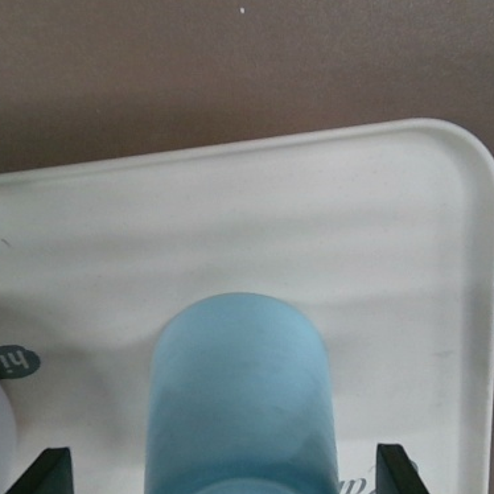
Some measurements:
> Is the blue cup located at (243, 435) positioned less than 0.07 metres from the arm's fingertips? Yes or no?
yes
